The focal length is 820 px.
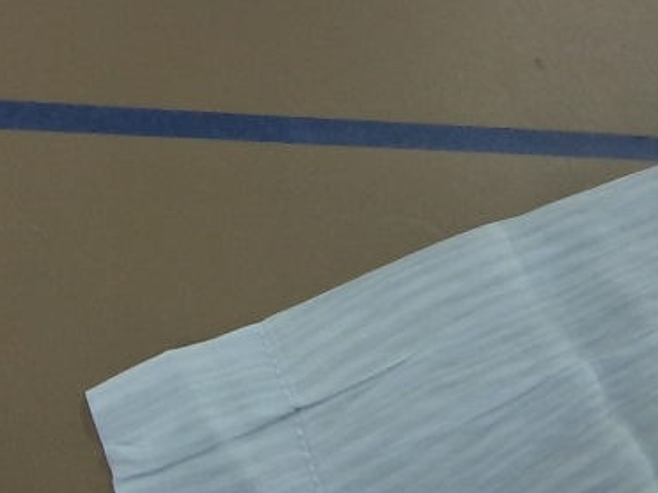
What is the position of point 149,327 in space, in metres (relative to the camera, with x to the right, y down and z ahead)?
(-0.048, 0.022, 0.220)

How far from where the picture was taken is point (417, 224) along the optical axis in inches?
9.89

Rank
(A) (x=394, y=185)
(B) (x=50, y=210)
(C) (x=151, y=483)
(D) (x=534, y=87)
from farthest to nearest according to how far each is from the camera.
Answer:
(D) (x=534, y=87) → (A) (x=394, y=185) → (B) (x=50, y=210) → (C) (x=151, y=483)

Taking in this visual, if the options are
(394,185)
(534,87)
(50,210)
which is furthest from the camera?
(534,87)

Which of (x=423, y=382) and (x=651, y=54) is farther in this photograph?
(x=651, y=54)

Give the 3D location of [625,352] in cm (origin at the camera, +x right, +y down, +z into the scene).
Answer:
(8.7, 3.1, 24.5)

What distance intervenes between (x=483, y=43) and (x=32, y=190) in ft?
0.52

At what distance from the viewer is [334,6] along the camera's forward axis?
0.28m

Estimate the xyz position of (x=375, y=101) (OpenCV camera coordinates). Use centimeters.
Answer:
(1.5, -4.7, 26.7)

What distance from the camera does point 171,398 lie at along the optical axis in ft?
0.69

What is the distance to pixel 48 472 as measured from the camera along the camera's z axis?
0.20 m

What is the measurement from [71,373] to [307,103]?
0.11 m

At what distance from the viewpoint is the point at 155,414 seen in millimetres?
208

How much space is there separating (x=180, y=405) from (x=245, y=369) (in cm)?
2.0

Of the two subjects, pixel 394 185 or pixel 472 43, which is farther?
pixel 472 43

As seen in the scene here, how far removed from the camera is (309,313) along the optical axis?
23.0 cm

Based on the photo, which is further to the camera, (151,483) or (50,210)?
(50,210)

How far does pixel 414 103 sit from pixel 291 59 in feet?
0.14

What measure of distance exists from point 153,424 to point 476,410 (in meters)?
0.09

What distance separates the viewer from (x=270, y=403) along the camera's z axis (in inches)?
8.51

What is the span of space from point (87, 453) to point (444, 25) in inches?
7.18

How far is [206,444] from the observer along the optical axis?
206 millimetres

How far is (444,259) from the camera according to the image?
0.806 ft
